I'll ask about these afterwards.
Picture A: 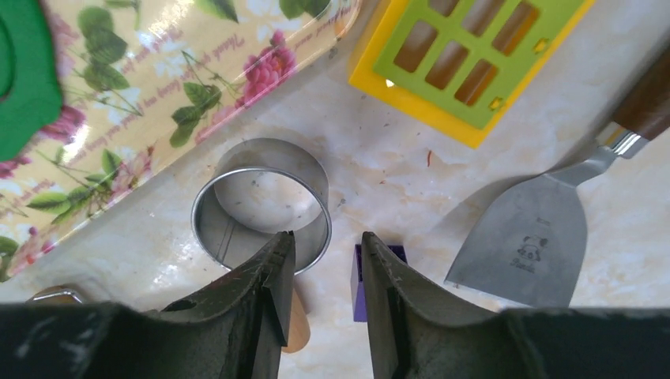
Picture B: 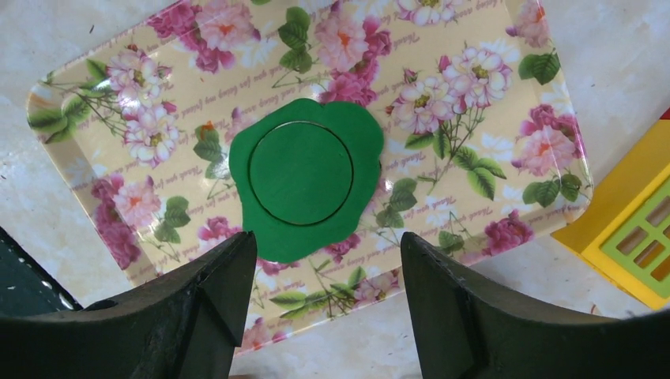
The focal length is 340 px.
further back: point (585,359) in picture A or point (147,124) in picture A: point (147,124) in picture A
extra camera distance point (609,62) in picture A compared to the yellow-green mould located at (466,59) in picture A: 1.4 inches
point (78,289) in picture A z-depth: 9.4 inches
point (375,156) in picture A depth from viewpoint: 7.4 inches
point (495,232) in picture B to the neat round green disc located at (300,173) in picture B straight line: 5.3 inches
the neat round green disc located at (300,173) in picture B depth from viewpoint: 8.5 inches
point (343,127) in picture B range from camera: 8.2 inches
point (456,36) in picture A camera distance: 4.8 inches
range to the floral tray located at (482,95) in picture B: 8.1 inches
